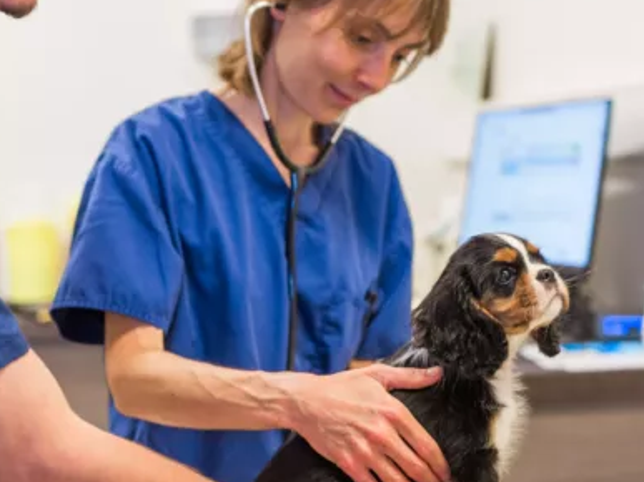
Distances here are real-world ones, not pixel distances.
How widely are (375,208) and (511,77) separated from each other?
1.68m

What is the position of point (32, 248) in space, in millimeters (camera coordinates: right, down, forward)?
(-801, 21, 3027)

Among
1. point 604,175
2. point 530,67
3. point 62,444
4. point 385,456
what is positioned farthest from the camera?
point 530,67

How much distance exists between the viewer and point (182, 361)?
119 centimetres

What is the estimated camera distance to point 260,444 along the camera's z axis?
1.33 meters

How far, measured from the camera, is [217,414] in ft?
3.83

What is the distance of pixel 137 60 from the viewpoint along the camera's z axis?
10.9 ft

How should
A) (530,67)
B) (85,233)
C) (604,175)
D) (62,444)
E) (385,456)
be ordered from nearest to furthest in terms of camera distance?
(62,444) < (385,456) < (85,233) < (604,175) < (530,67)

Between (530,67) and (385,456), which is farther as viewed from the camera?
(530,67)

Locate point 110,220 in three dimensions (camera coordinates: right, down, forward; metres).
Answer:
(-0.24, -0.02, 1.23)

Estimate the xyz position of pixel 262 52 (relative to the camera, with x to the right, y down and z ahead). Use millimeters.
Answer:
(-76, -240, 1402)

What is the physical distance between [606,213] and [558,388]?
26.9 inches

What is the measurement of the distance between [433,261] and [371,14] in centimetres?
164

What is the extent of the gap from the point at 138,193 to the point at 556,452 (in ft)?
3.12

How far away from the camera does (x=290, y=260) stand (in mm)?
1348

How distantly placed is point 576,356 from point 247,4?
942 mm

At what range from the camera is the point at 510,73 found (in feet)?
9.95

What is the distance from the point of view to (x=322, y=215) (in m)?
1.39

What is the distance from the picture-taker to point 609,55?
2436mm

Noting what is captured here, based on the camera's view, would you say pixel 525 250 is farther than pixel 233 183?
No

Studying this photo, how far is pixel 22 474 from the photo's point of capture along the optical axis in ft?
2.44

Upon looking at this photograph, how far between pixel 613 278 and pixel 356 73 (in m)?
1.26
